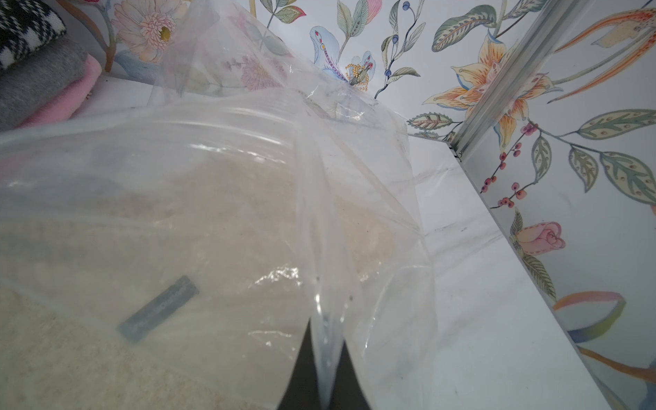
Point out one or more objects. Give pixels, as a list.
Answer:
- clear vacuum bag (249, 147)
- folded beige blanket (213, 219)

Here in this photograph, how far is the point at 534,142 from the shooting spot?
0.42 metres

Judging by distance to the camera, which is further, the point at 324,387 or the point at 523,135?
the point at 523,135

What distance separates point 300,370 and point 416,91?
1.770 feet

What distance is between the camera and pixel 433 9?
395mm

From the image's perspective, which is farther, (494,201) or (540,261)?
(494,201)

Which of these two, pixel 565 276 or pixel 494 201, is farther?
pixel 494 201

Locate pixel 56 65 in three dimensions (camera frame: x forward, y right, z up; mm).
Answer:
(282, -349, 167)

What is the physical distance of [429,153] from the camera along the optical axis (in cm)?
47.5

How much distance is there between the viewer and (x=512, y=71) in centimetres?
44.7

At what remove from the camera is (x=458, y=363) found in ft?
0.78

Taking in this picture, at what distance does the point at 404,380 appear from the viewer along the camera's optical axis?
21.6 cm

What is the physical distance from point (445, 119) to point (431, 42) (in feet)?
0.53

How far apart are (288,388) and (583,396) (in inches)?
13.83

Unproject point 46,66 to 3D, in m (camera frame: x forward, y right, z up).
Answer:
(0.271, -0.348, 0.158)

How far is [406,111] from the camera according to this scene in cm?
52.1

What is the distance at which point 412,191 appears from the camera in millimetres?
384

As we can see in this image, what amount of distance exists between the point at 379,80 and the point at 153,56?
43.1cm
